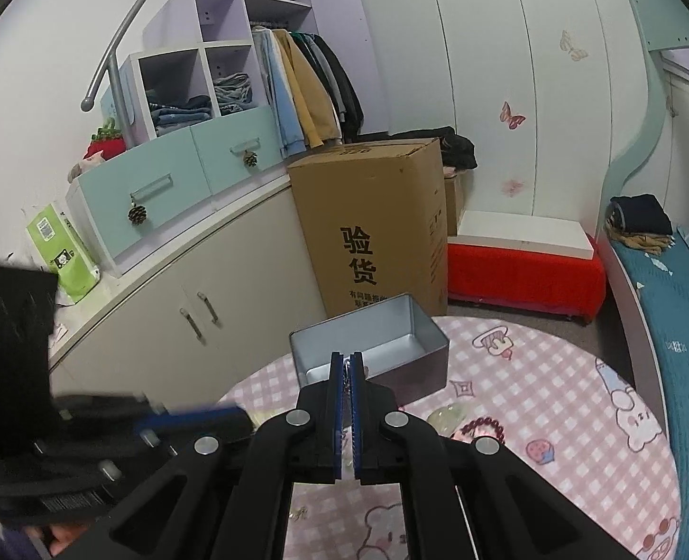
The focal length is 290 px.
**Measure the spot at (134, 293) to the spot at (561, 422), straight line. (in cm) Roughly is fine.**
Around 81 cm.

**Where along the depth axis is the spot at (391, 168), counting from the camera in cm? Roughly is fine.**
Around 75 cm.

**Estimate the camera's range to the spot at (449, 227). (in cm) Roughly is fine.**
Around 119 cm.

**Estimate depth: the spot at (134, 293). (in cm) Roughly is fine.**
Around 57 cm.

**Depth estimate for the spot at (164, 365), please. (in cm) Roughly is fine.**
Around 64 cm.

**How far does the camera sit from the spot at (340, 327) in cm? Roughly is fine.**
Around 33 cm.

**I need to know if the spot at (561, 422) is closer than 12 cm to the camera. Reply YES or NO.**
NO.

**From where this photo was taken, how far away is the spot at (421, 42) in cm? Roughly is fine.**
Around 101 cm.

